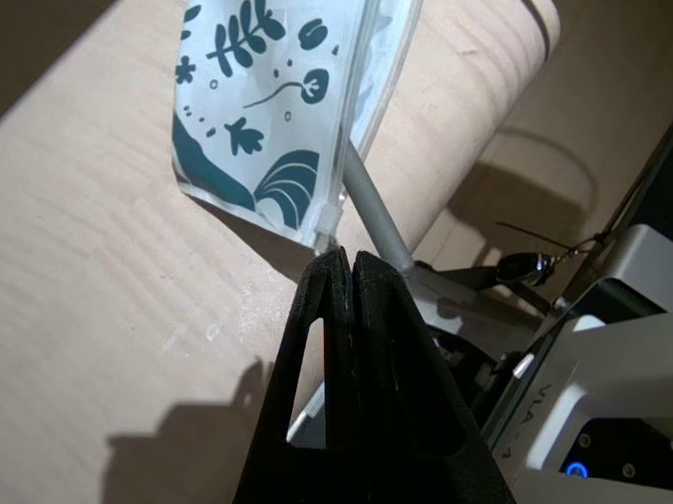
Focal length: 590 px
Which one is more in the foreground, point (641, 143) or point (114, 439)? Point (114, 439).
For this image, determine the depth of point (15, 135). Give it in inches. Approx. 11.2 inches.
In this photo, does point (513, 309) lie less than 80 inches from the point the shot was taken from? Yes.
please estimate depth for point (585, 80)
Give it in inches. Approx. 50.0 inches.
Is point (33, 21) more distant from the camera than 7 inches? Yes.
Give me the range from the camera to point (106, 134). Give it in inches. Approx. 11.6 inches.
